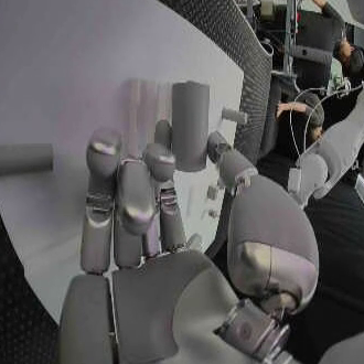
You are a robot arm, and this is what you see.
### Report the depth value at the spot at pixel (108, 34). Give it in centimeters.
8.0 centimeters, roughly.

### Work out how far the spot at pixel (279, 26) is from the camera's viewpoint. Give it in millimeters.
814 millimeters or so.

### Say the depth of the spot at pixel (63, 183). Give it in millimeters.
I'd estimate 91 millimeters.

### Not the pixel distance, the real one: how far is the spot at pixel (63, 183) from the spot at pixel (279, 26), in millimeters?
I'd say 1598 millimeters.

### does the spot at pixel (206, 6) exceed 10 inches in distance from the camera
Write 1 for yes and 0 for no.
0

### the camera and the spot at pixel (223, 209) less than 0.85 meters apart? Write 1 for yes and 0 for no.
1

